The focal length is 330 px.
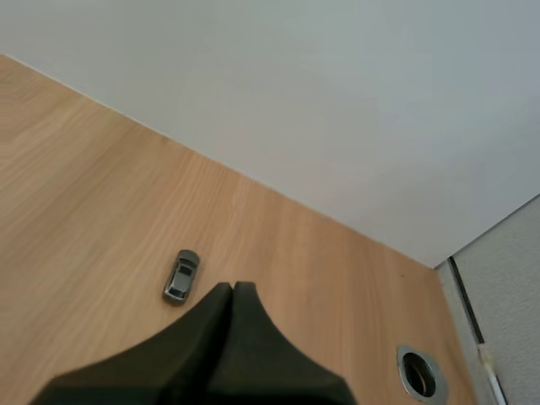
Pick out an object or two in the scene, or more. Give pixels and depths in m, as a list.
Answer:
- car (181,277): 0.346 m

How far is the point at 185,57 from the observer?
430 mm

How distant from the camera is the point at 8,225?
317 millimetres

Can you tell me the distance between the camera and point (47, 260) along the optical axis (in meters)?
0.31

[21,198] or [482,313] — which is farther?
[482,313]

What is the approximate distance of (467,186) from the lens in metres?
0.50

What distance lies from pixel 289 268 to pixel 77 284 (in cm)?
25.6

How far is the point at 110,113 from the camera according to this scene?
19.30 inches

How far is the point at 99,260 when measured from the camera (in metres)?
0.34

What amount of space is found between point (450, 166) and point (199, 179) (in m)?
0.38

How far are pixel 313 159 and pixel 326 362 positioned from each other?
285mm

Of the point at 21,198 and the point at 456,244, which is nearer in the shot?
the point at 21,198

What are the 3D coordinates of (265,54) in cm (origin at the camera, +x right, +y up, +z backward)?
(-0.9, 19.2, -41.3)

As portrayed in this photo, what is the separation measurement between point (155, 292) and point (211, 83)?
283 mm

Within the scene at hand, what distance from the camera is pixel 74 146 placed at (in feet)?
1.37

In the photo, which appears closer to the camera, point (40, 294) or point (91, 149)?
point (40, 294)

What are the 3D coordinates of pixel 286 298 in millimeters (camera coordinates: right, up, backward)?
(18, -119, -419)

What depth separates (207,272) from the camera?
1.278 feet
